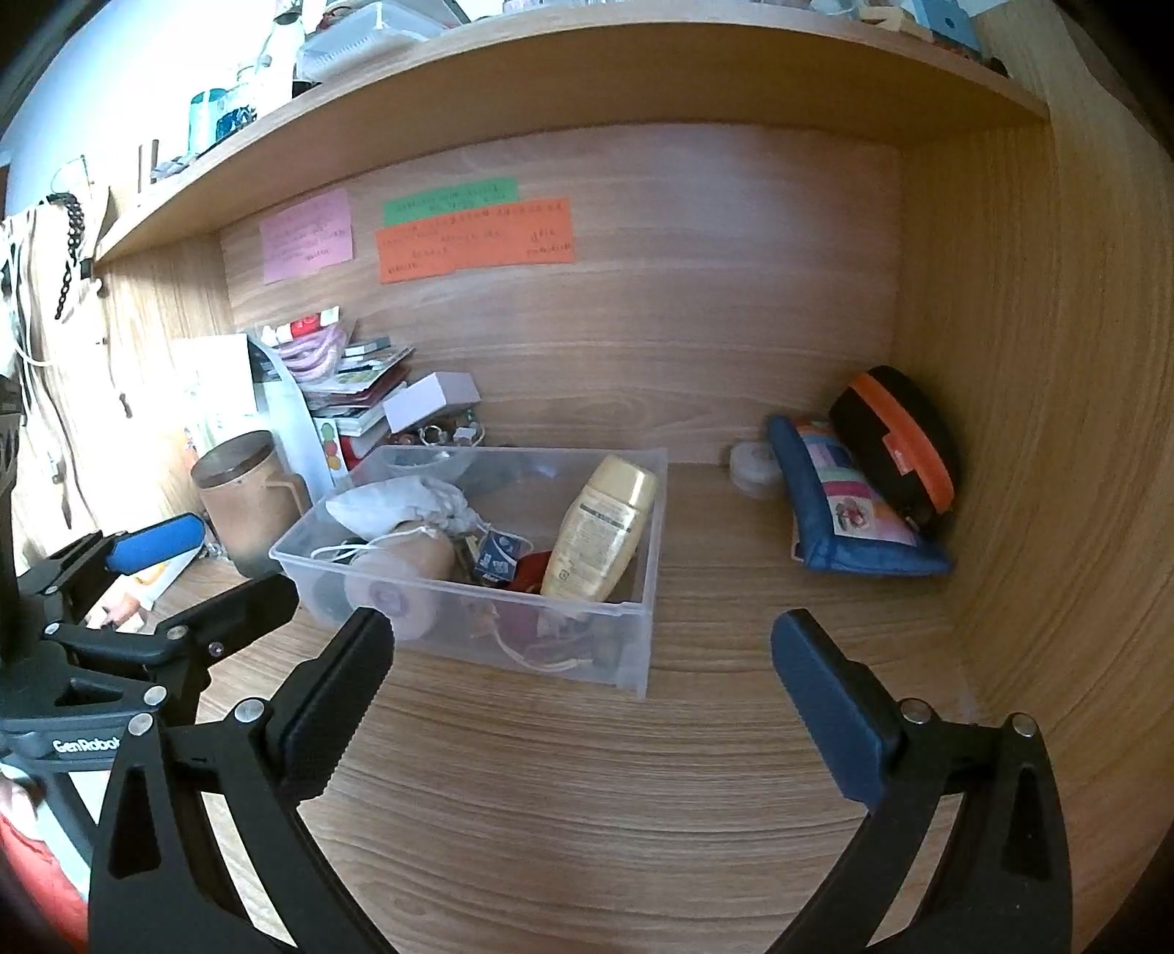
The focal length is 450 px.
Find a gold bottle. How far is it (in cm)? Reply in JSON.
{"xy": [604, 529], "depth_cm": 27.5}
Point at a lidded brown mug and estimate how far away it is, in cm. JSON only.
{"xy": [245, 500], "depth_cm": 30.4}
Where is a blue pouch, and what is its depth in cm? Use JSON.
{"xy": [843, 514], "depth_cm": 27.8}
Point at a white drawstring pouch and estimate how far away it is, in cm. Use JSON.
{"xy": [396, 503], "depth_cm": 30.1}
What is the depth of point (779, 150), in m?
0.289
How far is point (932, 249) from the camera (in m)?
0.253
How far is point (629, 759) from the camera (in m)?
0.210
